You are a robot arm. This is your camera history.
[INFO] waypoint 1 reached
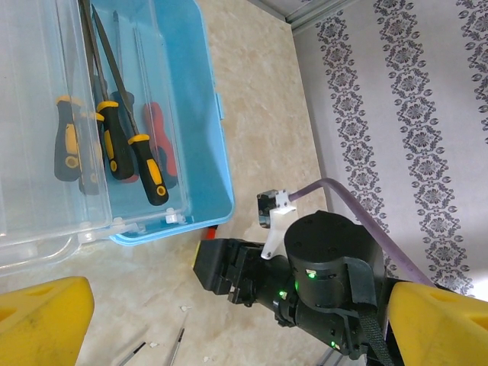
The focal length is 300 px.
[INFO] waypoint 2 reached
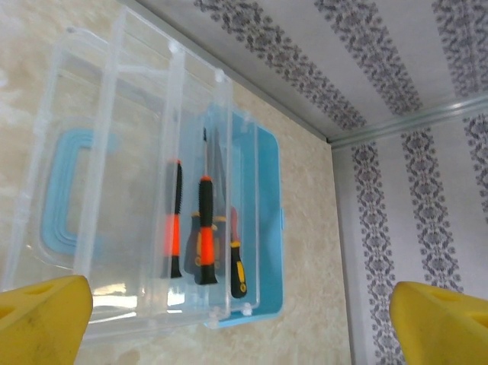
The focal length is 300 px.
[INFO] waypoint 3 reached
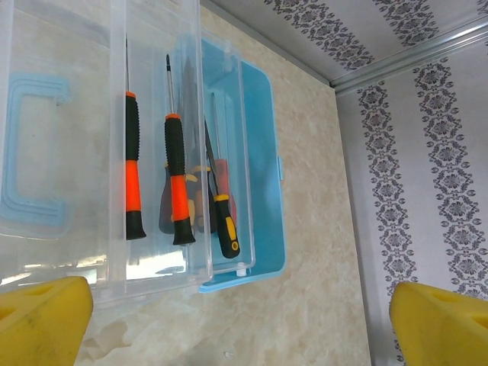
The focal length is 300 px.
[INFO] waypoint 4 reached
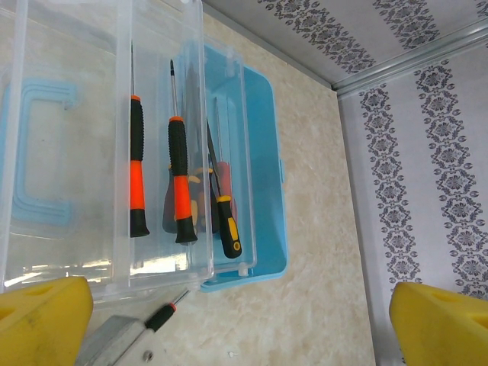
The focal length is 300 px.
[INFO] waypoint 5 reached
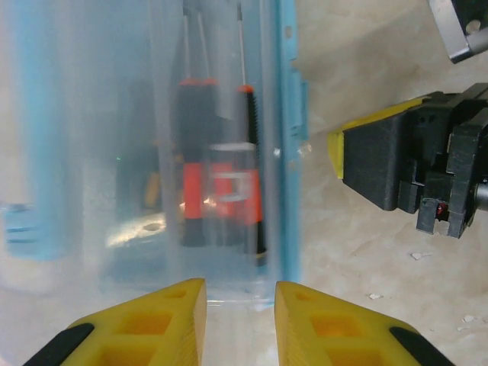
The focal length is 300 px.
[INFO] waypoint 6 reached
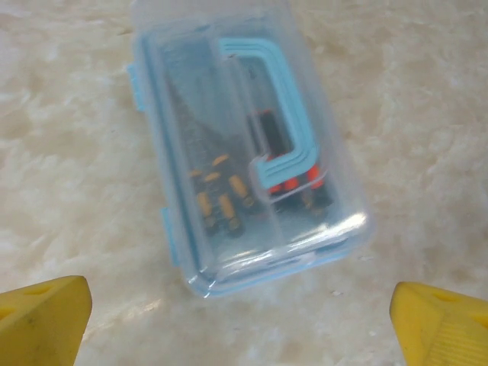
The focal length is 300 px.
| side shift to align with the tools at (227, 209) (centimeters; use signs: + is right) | -1.1 |
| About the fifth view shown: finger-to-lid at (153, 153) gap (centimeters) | 20.0 |
